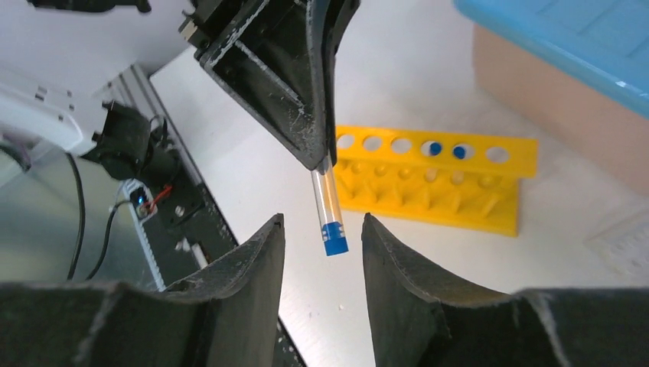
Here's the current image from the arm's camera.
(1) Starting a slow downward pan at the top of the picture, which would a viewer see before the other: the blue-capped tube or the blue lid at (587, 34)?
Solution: the blue lid
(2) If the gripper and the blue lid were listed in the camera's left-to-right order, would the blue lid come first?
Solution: no
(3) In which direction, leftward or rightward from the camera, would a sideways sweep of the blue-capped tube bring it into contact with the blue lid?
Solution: rightward
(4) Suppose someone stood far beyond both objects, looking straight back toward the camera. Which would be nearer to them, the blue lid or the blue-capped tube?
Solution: the blue lid
